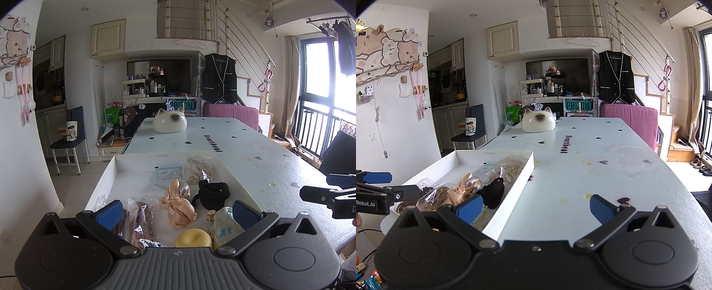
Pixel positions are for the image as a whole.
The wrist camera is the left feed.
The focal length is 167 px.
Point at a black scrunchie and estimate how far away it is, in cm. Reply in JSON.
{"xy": [213, 194], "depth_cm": 28.7}
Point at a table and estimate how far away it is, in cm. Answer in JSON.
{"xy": [245, 143], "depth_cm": 70.0}
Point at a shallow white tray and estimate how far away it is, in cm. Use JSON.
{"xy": [111, 172], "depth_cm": 39.2}
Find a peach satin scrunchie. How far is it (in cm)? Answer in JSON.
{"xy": [178, 205], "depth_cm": 26.3}
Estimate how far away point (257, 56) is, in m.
1.825
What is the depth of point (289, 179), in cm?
41.1
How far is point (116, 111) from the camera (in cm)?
227.2
